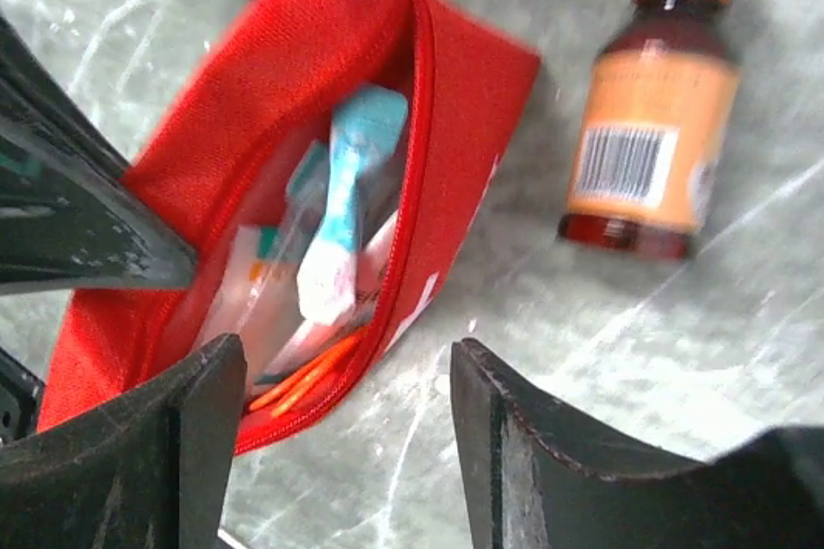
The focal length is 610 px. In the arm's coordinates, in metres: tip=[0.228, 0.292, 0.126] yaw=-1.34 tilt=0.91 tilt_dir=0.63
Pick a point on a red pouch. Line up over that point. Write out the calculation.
Red pouch: at (343, 20)
Going straight down, the gripper lands at: (384, 331)
Gap right in the image ≈ 0.002 m
Gap up in the image ≈ 0.071 m
Image right, in the arm's axes = (cos(yaw), sin(yaw)) = (cos(-1.34), sin(-1.34)) = (0.229, -0.973)
Image up, in the arm's axes = (-sin(yaw), cos(yaw)) = (0.973, 0.229)
Move = gap right · image right + gap up · image up = 0.002 · (0.229, -0.973) + 0.071 · (0.973, 0.229) = (0.070, 0.014) m
Target = tip + move = (0.228, 0.292) + (0.070, 0.014) = (0.298, 0.306) m
Length of the move = √(0.070² + 0.014²) = 0.071 m
Lined up before moving (within 0.02 m)? 0.071 ≥ 0.02, so no
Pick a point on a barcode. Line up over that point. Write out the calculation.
Barcode: at (625, 161)
Going straight down, the gripper lands at: (384, 331)
Gap right in the image ≈ 0.054 m
Gap up in the image ≈ 0.048 m
Image right, in the arm's axes = (cos(yaw), sin(yaw)) = (cos(-1.34), sin(-1.34)) = (0.229, -0.973)
Image up, in the arm's axes = (-sin(yaw), cos(yaw)) = (0.973, 0.229)
Move = gap right · image right + gap up · image up = 0.054 · (0.229, -0.973) + 0.048 · (0.973, 0.229) = (0.059, -0.042) m
Target = tip + move = (0.228, 0.292) + (0.059, -0.042) = (0.287, 0.250) m
Length of the move = √(0.059² + (-0.042)²) = 0.072 m
Lined up before moving (within 0.02 m)? 0.072 ≥ 0.02, so no
